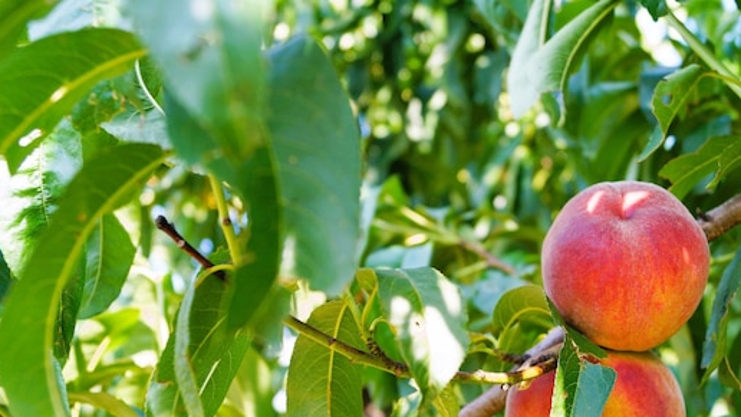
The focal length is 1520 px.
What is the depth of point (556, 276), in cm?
61.8
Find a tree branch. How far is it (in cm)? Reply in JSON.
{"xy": [470, 413], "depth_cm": 67.5}
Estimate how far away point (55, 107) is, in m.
0.483
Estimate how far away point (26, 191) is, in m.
0.567
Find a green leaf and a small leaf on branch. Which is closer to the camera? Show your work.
Green leaf: pixel (49, 283), depth ≈ 47.0 cm
Small leaf on branch: pixel (579, 388), depth ≈ 57.2 cm
Compare the depths: 47.0 < 57.2
Answer: green leaf
